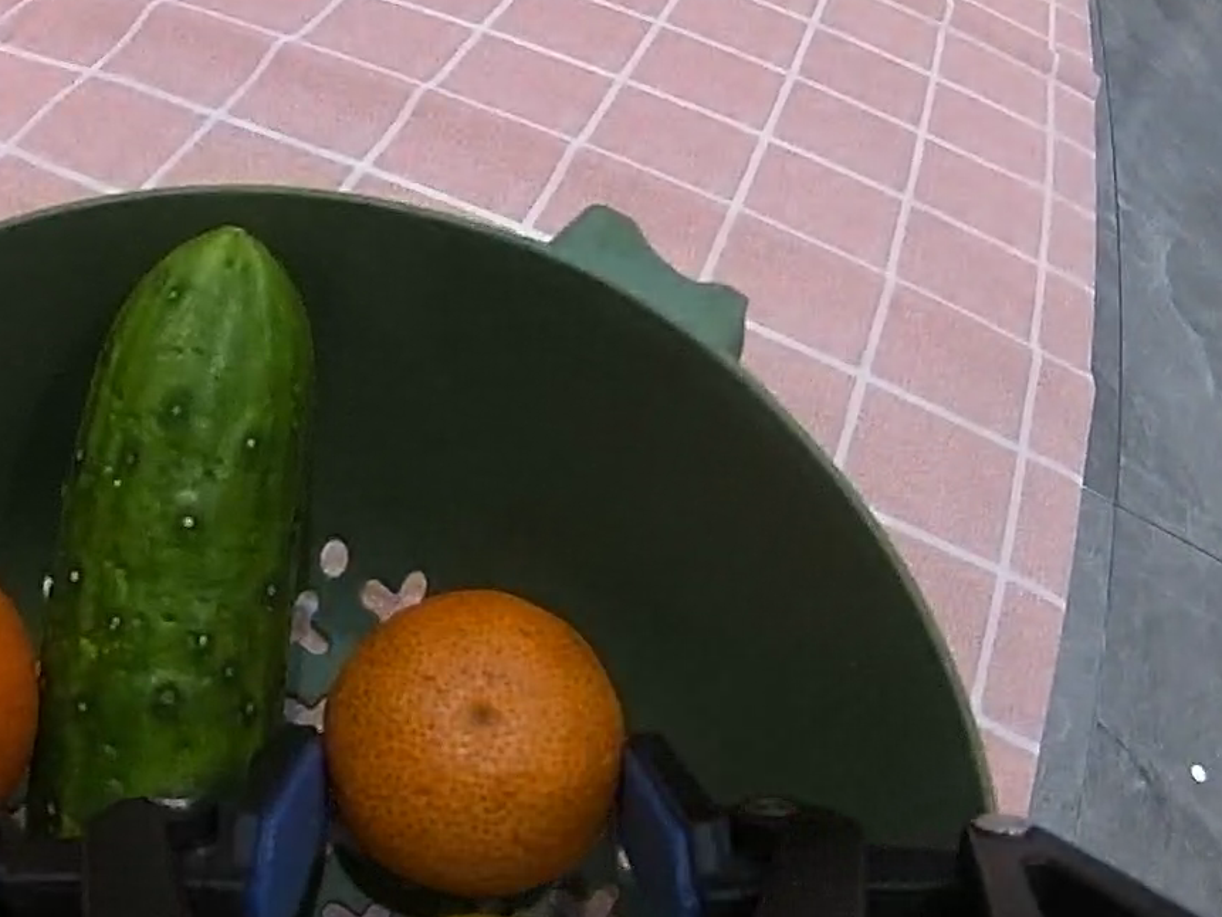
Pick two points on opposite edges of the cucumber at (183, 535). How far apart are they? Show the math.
Real size ≈ 3.4 cm
Opposite edges: (61, 519), (302, 552)
Apparent size = √((302 - 61)² + (552 - 519)²) = 243 px
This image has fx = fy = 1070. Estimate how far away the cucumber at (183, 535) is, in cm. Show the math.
Distance = focal length × real size / apparent size = 1070 × 3.4 / 243 = 15.0 cm
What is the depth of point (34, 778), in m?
0.14
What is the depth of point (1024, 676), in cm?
21.6
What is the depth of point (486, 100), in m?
0.29
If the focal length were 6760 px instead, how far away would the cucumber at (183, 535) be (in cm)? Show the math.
Distance = focal length × real size / apparent size = 6760 × 3.4 / 243 = 94.6 cm
